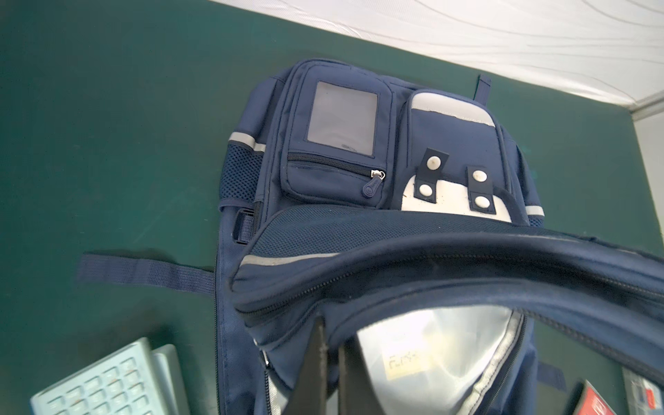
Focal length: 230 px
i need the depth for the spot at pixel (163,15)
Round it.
0.31 m.
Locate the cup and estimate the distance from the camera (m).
The camera can't see the cup from here.
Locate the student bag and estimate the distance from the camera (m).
(334,150), 0.25 m
